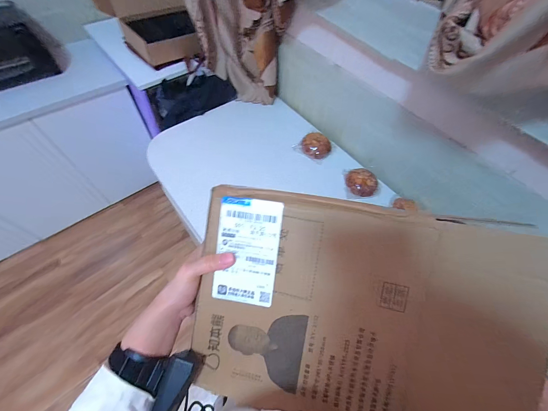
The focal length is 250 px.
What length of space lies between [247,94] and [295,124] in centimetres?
30.7

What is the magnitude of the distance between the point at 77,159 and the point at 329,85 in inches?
48.77

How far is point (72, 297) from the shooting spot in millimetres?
1309

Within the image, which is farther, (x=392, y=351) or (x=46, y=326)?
(x=46, y=326)

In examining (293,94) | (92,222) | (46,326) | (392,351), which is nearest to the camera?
(392,351)

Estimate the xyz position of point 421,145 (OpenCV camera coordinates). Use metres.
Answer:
(0.404, -0.164, 0.681)

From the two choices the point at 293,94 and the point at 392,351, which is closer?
the point at 392,351

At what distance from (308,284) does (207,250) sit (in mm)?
131

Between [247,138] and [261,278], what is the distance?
780mm

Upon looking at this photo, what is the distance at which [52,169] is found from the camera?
1212 millimetres

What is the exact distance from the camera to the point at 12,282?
1.29 metres

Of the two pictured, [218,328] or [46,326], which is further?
[46,326]

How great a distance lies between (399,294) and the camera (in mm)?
270

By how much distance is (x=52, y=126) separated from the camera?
107.1cm

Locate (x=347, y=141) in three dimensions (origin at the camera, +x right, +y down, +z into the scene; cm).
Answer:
(26.5, -22.9, 89.2)

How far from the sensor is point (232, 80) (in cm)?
110.0

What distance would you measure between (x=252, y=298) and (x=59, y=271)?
1.55 meters

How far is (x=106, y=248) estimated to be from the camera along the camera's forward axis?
1.41 metres

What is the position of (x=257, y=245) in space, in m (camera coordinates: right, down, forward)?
(-0.020, 0.049, 0.304)

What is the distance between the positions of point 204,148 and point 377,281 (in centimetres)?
82.8

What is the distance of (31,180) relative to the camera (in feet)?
3.91

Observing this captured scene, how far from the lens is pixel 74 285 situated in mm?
1338

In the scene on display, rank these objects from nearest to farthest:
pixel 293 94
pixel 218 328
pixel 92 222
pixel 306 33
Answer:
1. pixel 218 328
2. pixel 306 33
3. pixel 293 94
4. pixel 92 222
